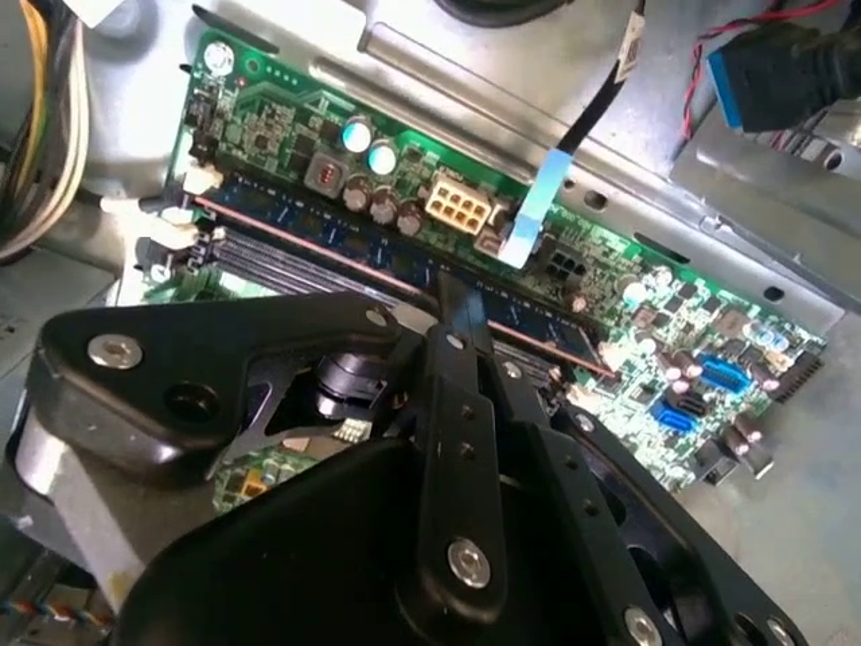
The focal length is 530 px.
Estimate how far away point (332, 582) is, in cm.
6.1
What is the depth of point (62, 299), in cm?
16.8
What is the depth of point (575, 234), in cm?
18.0
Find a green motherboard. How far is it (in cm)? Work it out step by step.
Pixel: (674, 360)
Edge pixels: (188, 95), (755, 419)
Apparent span = √((755 - 188)² + (419 - 95)²) = 653 px
Physical span ≈ 24.2 cm
Depth = focal length · physical span / apparent span = 530 · 24.2 / 653 = 19.6 cm
